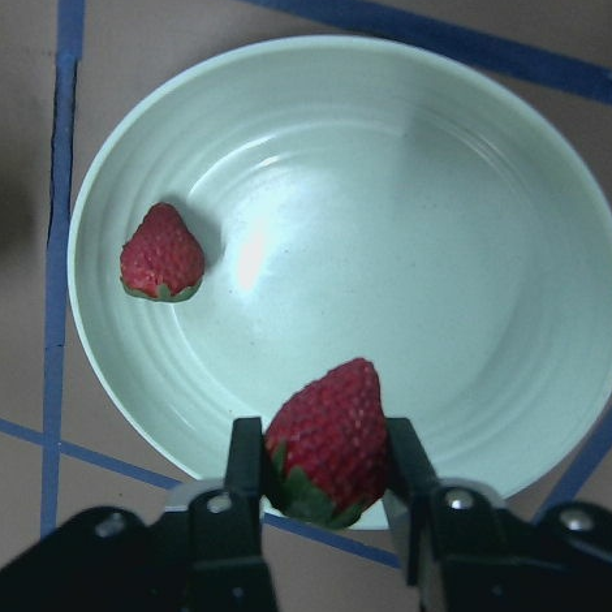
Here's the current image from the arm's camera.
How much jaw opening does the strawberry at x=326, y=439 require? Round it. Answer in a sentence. A grasp on the strawberry at x=326, y=439 requires a jaw opening of about 1 inch.
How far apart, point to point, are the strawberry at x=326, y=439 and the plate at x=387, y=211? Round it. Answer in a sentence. The actual distance between the strawberry at x=326, y=439 and the plate at x=387, y=211 is close to 4 inches.
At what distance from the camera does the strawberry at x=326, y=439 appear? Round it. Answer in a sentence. The strawberry at x=326, y=439 sits 5 inches from the camera.
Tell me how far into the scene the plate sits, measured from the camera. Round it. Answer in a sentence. The estimated depth of the plate from the camera is 8 inches.
